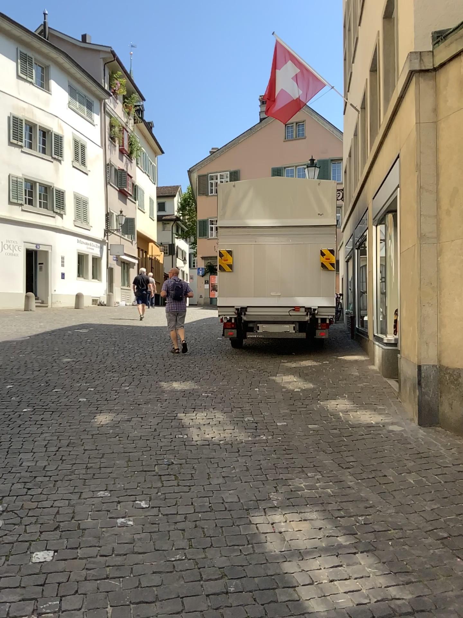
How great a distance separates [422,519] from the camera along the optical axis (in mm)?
3230

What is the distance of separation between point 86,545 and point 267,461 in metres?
1.72

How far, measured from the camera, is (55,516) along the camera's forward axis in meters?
3.19

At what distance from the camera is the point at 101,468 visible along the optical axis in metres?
3.98

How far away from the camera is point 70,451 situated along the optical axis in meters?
4.34

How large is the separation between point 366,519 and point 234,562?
3.21 ft

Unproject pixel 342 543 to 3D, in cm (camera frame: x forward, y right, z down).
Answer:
(295, 63, 135)

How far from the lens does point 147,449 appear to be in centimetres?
443

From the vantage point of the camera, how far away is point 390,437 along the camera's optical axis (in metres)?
4.70

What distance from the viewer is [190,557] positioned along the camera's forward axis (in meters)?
2.77

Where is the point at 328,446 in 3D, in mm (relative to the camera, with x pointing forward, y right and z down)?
(4508, 838, 1222)

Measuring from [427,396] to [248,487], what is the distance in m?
2.18

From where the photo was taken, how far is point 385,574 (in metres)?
2.65

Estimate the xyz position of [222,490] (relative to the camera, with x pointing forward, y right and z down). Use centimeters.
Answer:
(363, -8, 129)

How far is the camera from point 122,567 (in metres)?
2.67
